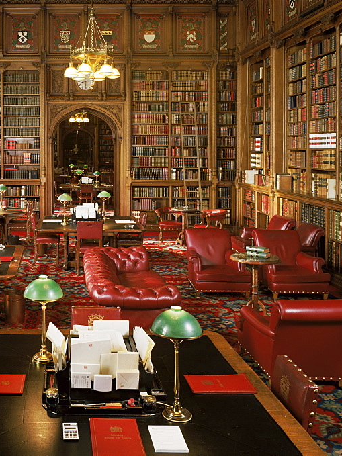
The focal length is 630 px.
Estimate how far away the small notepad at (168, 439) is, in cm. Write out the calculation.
Edge pixels: (148, 426), (188, 452)
Real span ≈ 23.1 cm
Span in pixels = √((188 - 148)² + (452 - 426)²) = 48 px
Distance = focal length × real span / span in pixels = 630 × 23.1 / 48 = 303.2 cm
